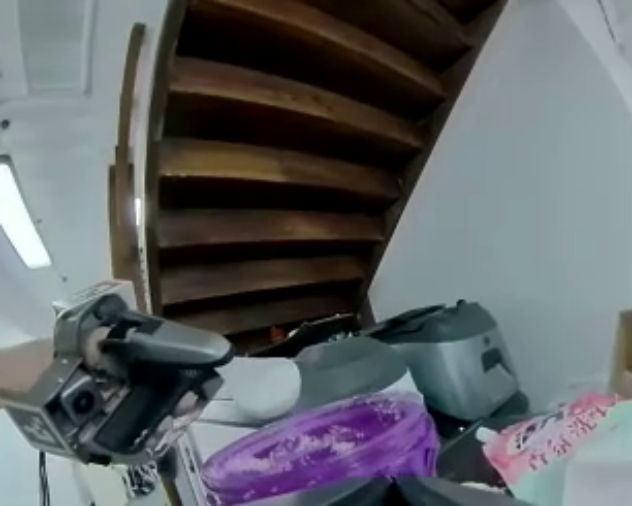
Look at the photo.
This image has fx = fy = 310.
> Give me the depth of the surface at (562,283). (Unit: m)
Depth: 1.029 m.
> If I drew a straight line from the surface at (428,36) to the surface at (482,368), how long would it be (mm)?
They're about 1464 mm apart.
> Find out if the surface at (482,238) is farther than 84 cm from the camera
Yes.
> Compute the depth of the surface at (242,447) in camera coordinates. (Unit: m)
I'd say 0.233 m.
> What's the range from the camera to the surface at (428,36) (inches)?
Roughly 50.2 in from the viewpoint.
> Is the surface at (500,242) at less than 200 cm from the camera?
Yes.
